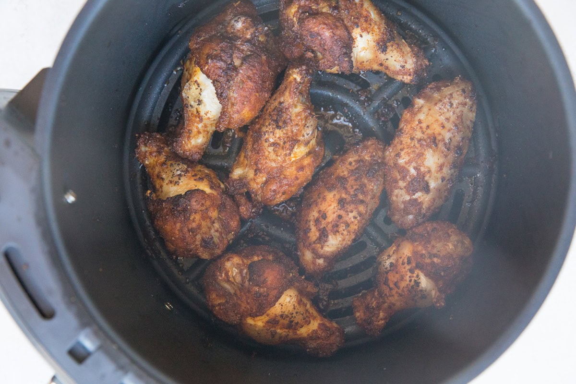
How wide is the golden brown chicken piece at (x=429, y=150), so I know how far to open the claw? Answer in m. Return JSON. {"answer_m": 0.037}
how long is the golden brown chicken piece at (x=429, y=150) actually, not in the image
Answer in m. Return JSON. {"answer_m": 0.082}
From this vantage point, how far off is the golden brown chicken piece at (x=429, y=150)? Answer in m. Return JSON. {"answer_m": 0.247}
